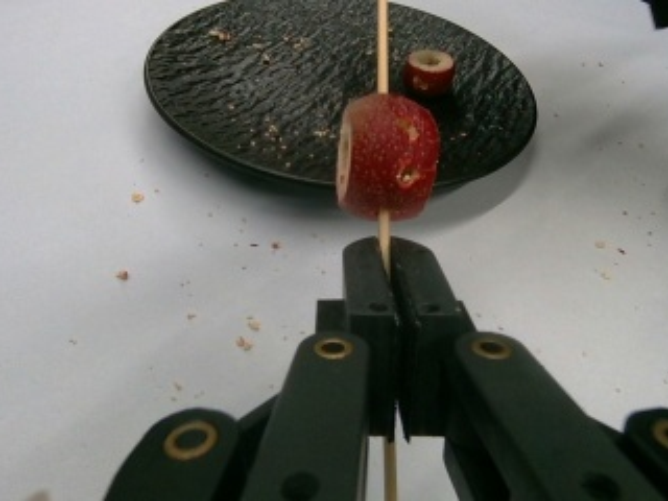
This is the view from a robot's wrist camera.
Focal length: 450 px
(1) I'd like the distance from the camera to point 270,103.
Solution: 23.7cm
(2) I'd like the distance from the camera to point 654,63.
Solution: 35.1cm
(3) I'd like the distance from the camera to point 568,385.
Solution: 15.7cm
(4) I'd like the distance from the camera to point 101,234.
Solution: 18.0cm
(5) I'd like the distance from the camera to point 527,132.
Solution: 22.3cm
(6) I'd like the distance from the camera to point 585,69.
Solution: 32.9cm
